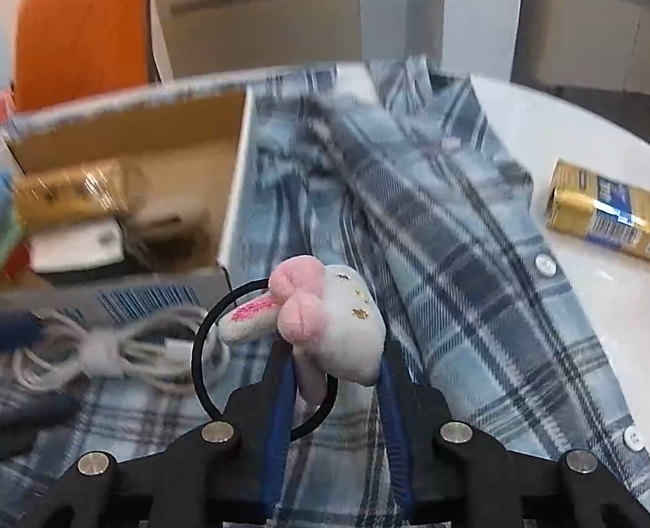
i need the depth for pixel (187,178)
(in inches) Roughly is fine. Depth: 11 inches.
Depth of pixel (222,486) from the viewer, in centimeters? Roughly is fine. The camera is 7 centimeters from pixel (222,486).
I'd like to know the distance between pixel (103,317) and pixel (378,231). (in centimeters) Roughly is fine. Around 14 centimeters.
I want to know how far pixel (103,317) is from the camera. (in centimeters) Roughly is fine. About 18 centimeters.
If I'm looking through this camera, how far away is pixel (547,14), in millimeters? About 968 millimeters.
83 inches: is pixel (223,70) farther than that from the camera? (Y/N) N
